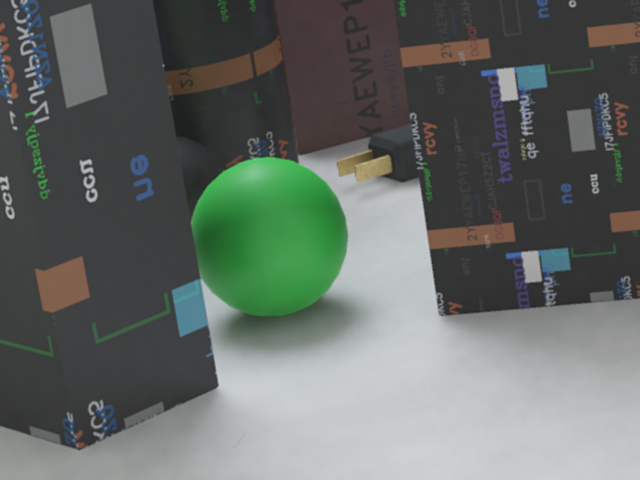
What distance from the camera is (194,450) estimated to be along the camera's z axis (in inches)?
29.94

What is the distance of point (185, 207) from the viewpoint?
0.789 meters

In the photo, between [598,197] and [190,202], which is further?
[190,202]

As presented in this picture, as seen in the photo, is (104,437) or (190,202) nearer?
(104,437)

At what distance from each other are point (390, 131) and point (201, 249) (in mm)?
174

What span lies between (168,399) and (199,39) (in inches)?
8.18

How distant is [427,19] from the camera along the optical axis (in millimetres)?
808

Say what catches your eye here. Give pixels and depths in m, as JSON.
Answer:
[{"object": "ball", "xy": [269, 237], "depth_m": 0.834}]

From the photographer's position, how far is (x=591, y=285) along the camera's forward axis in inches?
32.58

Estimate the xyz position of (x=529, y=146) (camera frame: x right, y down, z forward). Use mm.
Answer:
(65, -29, 816)

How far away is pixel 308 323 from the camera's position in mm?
852

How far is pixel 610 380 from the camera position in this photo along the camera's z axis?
76.4cm

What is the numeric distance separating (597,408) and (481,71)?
123 millimetres

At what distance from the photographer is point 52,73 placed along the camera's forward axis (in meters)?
0.749

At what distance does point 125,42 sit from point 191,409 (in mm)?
114

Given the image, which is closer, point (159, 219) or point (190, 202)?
point (159, 219)

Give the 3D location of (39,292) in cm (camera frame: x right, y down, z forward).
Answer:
(-8.2, 1.5, 76.2)

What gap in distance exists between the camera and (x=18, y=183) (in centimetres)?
75.2
